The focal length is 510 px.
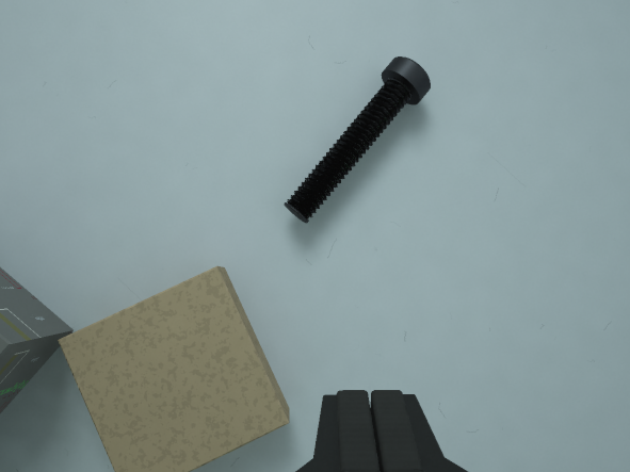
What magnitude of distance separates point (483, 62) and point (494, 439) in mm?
202

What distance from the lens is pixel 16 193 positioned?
0.263 metres

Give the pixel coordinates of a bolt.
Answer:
[360,134]

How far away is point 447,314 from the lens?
26.8 cm

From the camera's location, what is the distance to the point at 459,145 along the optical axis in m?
0.276

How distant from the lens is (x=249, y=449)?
25.7cm

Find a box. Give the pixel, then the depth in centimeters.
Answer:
(175, 381), 23.1 centimeters

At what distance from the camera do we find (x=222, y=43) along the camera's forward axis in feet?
0.903

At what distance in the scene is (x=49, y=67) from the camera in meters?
0.270

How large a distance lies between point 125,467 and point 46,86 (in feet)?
0.645

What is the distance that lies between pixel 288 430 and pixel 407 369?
0.227 ft

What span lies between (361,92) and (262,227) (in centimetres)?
9.1

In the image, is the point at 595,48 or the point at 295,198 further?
the point at 595,48

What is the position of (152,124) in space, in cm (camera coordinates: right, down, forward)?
(-8.6, -5.9, 27.0)

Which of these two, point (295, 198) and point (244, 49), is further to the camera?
point (244, 49)

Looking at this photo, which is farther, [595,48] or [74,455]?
[595,48]

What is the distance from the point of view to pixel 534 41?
284 millimetres

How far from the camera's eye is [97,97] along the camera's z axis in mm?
269

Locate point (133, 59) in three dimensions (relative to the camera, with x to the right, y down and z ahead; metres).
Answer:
(-0.097, -0.095, 0.272)
